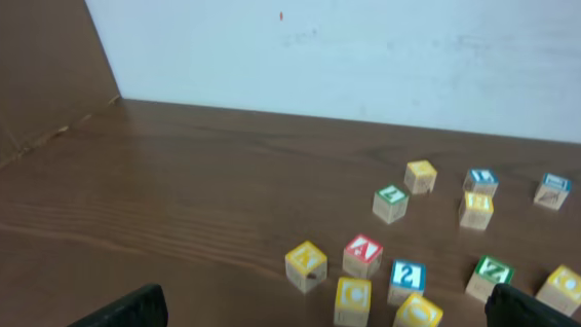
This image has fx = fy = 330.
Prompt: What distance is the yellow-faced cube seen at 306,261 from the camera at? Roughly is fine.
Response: ~32 cm

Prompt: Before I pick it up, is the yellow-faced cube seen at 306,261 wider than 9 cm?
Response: no

